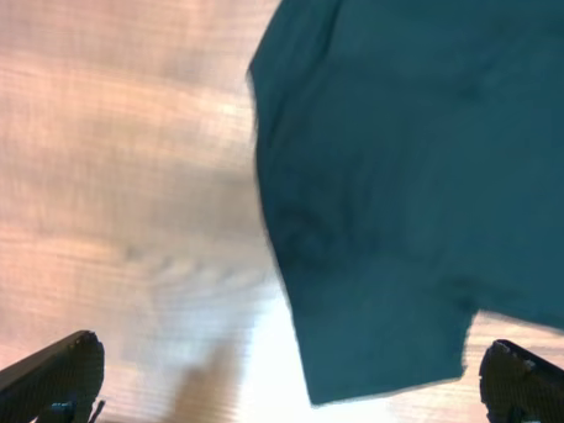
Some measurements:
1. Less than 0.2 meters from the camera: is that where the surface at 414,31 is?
No.
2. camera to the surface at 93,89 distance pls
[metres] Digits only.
0.376
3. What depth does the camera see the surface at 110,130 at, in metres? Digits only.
0.380
